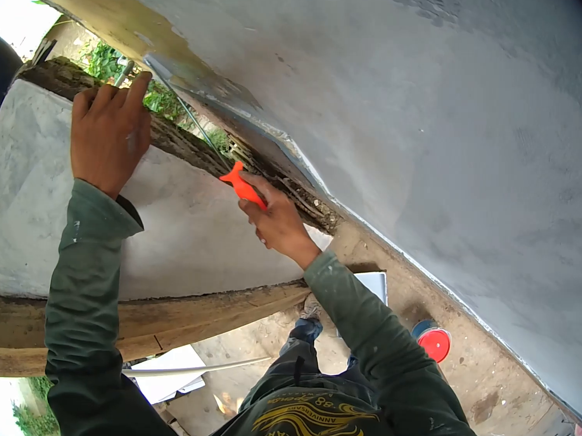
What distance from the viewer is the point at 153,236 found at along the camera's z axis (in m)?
0.35

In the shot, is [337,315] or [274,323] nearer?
[337,315]

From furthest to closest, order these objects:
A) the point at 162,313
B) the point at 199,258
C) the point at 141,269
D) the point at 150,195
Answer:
the point at 199,258, the point at 162,313, the point at 141,269, the point at 150,195

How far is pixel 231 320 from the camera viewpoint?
1.922 feet

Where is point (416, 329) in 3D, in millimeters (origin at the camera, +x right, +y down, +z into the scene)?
(644, 567, 1002)

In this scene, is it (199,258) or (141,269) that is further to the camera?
(199,258)

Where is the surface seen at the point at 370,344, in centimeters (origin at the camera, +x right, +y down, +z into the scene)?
(11.1, 17.5, 28.5)

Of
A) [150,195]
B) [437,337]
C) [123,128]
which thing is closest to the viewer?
[123,128]

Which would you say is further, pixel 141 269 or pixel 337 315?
pixel 141 269

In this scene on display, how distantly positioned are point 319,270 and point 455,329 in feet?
3.88

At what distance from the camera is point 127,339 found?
29.0 cm

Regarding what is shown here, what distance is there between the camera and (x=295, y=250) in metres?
0.33

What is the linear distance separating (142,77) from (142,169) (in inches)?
5.15

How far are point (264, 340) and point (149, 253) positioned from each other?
1.14 metres

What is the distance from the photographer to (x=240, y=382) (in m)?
1.22

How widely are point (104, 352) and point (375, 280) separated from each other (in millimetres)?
1142

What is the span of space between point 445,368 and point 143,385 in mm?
1884

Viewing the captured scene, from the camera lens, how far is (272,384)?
522mm

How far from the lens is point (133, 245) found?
1.064 ft

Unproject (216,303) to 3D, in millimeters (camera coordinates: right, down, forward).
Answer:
(-193, 222, 570)

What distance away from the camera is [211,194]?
0.42m

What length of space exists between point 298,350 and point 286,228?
65.3 cm

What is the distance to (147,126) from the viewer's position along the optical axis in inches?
8.90
